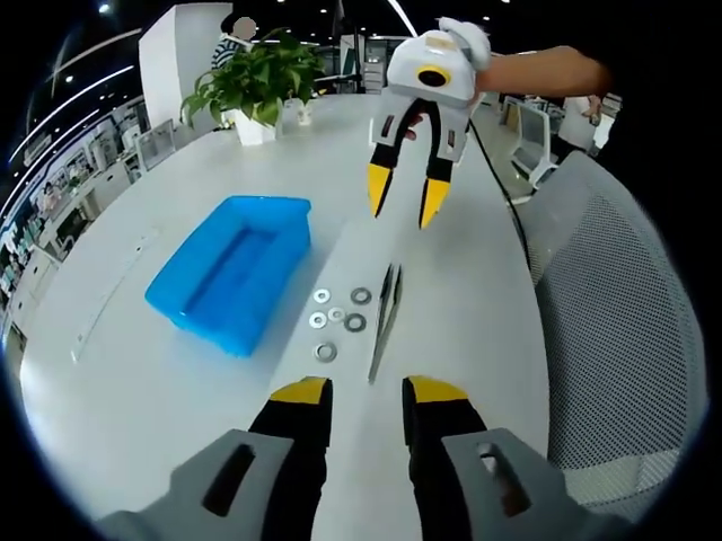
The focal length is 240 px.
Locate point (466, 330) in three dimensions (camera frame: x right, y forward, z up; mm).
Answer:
(90, 195, -53)

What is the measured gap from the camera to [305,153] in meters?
0.473

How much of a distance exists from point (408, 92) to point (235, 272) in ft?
0.835

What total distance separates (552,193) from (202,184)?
0.652 metres

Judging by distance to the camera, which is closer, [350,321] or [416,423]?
[416,423]

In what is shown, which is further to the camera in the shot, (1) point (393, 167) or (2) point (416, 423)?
(1) point (393, 167)

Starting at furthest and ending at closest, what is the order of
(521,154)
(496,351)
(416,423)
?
(521,154)
(496,351)
(416,423)

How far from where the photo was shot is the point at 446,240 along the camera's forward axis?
10.80 inches

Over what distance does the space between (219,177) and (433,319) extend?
507mm

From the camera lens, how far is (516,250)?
10.43 inches

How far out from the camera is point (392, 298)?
0.722ft

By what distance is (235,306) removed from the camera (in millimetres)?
148

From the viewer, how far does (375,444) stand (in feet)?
0.442

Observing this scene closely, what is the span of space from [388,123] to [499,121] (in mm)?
5652

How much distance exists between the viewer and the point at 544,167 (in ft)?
3.768

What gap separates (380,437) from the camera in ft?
0.453

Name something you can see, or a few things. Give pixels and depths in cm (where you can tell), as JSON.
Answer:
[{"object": "mesh chair", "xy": [615, 326]}, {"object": "tweezers", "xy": [386, 304], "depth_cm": 21.5}]

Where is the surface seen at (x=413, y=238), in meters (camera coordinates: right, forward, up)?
(0.056, 0.277, 0.039)
